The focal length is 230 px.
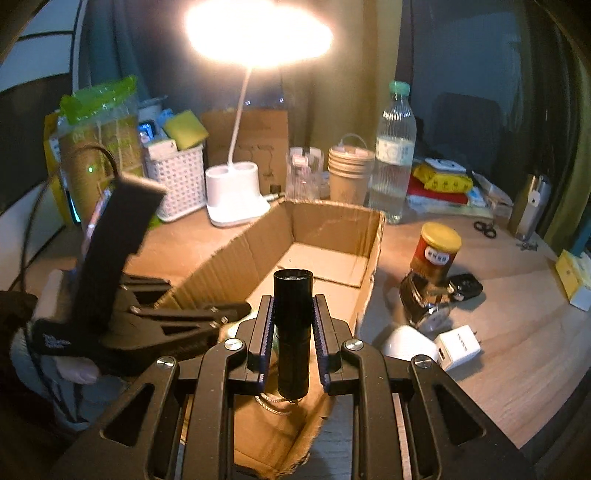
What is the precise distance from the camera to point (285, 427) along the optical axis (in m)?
0.127

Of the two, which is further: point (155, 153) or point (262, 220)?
point (155, 153)

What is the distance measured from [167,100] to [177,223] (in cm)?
33.5

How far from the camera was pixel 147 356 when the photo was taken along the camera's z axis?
0.297 ft

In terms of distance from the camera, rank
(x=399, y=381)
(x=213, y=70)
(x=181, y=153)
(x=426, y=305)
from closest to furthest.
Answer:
(x=399, y=381), (x=426, y=305), (x=181, y=153), (x=213, y=70)

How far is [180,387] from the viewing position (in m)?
0.059

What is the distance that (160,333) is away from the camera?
10.5cm

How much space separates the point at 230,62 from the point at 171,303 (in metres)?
0.479

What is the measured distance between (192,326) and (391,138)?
0.333m

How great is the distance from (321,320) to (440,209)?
1.477ft

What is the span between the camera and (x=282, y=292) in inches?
4.28

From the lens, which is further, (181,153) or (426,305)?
(181,153)

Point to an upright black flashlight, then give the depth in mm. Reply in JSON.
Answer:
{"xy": [293, 325], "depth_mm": 107}

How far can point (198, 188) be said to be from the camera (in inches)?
14.85

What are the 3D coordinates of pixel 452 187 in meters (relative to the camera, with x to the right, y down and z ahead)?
(0.349, -0.118, 0.396)

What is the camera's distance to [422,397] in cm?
4.6

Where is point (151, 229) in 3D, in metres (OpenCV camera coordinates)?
(-0.243, -0.021, 0.341)

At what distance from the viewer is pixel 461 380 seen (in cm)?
14.0
